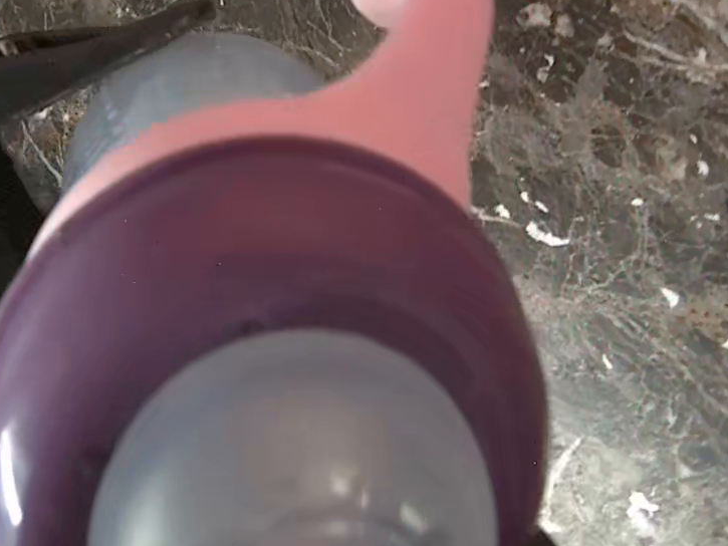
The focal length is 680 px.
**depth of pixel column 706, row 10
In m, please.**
Approximately 0.308 m.

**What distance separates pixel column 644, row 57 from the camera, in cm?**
Roughly 32.2 cm.

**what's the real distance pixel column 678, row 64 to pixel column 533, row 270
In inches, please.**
Just about 4.3 in.

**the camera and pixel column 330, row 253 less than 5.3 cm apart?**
No

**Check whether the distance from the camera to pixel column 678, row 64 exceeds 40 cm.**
No

